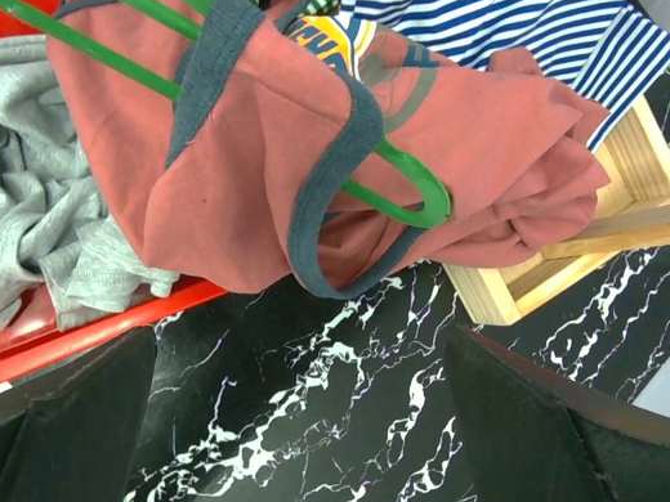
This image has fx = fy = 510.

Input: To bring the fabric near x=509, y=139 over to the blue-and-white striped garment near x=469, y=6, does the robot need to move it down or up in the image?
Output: up
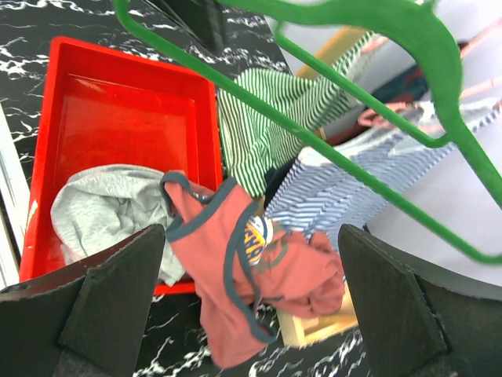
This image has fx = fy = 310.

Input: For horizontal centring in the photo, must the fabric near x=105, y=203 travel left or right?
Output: right
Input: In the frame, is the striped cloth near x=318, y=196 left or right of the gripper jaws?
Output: right
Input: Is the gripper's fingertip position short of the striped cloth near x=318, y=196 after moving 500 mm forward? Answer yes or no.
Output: no
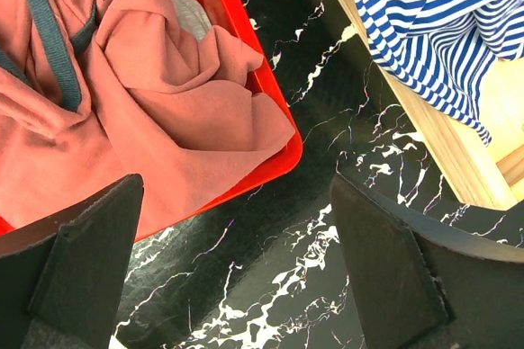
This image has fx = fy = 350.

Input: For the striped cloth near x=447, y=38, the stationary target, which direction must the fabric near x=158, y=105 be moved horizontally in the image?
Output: right
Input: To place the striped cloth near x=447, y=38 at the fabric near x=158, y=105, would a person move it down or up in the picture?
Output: down
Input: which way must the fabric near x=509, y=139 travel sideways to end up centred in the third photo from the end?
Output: left
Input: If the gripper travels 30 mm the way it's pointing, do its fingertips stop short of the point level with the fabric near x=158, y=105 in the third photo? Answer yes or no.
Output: yes
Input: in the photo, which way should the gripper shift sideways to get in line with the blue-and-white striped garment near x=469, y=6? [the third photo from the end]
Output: right
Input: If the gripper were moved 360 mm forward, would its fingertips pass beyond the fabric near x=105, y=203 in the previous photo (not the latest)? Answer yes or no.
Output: yes
